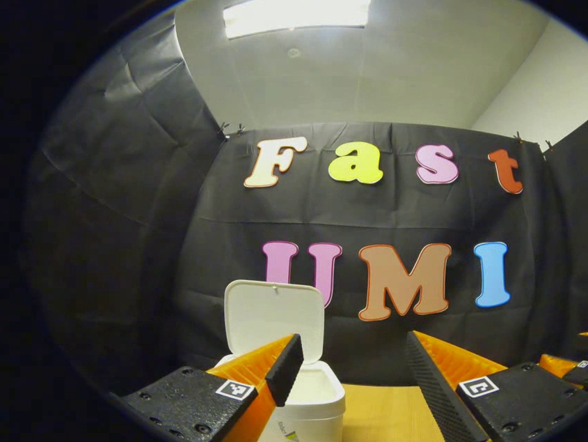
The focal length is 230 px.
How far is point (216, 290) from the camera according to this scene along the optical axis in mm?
841

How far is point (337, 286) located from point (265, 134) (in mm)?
944

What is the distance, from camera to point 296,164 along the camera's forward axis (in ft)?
3.178

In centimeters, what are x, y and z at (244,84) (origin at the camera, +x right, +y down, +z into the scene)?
(-60.6, -150.1, 176.9)

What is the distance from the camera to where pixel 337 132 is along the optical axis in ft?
3.266

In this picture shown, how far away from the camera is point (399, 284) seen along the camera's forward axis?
65.0 centimetres

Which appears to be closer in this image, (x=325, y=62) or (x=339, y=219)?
(x=339, y=219)

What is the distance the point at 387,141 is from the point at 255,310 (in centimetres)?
91.7

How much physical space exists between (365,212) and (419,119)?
1.777 m

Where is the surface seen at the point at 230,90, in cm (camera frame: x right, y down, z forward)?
(-76.6, -149.0, 184.1)

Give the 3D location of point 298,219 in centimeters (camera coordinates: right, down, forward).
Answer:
(1.5, -0.4, 85.5)

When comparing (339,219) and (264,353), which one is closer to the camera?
(264,353)

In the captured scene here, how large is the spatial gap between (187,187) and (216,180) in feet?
0.587

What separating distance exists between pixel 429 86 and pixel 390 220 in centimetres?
172.4

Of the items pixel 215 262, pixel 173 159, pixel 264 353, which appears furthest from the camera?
pixel 215 262

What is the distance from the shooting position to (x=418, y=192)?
2.439 feet

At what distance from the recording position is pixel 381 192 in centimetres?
79.9

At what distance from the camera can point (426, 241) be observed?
65.9 cm

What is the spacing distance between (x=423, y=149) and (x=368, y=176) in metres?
0.299

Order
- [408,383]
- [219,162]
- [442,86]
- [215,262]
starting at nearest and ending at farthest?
[408,383]
[215,262]
[219,162]
[442,86]

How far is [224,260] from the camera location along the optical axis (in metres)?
0.884

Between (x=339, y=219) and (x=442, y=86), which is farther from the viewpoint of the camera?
(x=442, y=86)

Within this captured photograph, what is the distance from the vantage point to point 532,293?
0.394 m
